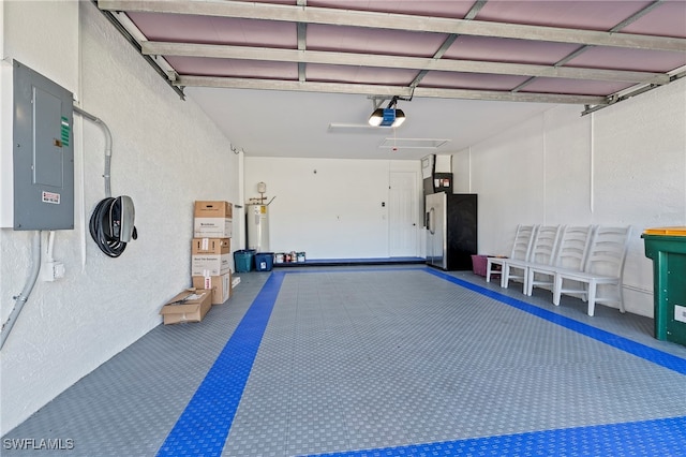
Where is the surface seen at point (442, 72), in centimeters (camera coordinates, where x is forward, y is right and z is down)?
(325, 107, -169)

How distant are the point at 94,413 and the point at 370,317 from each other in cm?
251

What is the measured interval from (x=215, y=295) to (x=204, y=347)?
4.66ft

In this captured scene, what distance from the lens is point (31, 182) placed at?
5.17 feet

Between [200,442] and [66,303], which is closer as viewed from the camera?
[200,442]

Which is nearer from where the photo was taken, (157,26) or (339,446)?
(339,446)

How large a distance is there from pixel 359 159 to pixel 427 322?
18.8 ft

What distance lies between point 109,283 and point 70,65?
156 centimetres

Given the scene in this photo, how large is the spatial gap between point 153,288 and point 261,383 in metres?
1.77

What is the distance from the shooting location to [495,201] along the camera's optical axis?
6.24m

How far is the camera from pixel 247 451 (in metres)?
1.46

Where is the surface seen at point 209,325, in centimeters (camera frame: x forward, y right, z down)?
(323, -143, 104)

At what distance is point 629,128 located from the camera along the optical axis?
3695 millimetres

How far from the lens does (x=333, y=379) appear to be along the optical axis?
2137mm

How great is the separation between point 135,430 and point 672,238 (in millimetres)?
4262

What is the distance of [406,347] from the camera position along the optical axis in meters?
2.67

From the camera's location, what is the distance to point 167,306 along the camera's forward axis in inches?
125

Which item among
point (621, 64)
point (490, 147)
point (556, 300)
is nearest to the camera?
point (621, 64)

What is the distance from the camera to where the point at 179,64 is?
3098 millimetres

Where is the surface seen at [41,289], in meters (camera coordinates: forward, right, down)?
(1.77, -1.78, 0.36)

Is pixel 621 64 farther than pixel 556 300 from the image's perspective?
No

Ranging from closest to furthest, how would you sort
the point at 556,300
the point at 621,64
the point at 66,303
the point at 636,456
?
the point at 636,456
the point at 66,303
the point at 621,64
the point at 556,300

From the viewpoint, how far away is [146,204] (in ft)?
9.72
